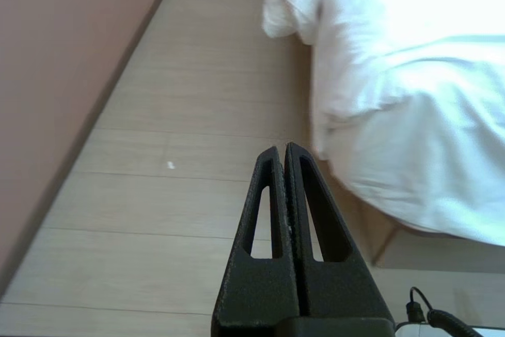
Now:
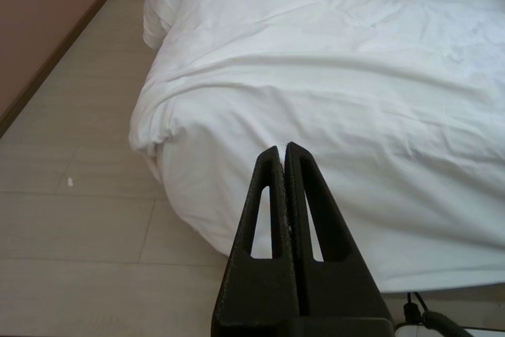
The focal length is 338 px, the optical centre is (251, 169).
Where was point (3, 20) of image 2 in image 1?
[99, 12]
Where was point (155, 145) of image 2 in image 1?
[367, 112]
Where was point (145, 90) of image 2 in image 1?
[361, 64]
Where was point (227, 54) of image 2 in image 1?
[436, 32]
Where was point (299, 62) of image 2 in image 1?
[502, 40]
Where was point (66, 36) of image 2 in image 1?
[138, 29]
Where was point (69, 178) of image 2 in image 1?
[169, 161]
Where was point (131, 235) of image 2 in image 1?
[239, 214]
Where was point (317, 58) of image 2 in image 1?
out of view
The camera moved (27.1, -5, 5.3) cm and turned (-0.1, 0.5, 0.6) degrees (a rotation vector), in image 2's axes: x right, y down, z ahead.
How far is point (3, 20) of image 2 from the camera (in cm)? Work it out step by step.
Match in image 1: (99, 12)
Lens distortion: small
With the camera's turn undone = (99, 12) rotated by (0.1, -0.5, -0.6) degrees = (94, 12)
Shift in x = 94 − 3 = 91 px
Pixels from centre = 94 − 251 = -157 px
Depth = (focal length × move right − pixels from centre × move ahead) / shift = (338 × 27.1 − (-157) × 5.3) / 91 = (9159.8 − (-832.1)) / 91 = 9991.9 / 91 = 109.8 cm
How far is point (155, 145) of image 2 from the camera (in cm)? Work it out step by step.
Match in image 1: (367, 112)
Lens distortion: small
With the camera's turn undone = (367, 112) rotated by (0.1, -0.5, -0.6) degrees = (363, 110)
Shift in x = 363 − 155 = 208 px
Pixels from centre = 363 − 251 = 112 px
Depth = (focal length × move right − pixels from centre × move ahead) / shift = (338 × 27.1 − 112 × 5.3) / 208 = (9159.8 − 593.6) / 208 = 8566.2 / 208 = 41.2 cm
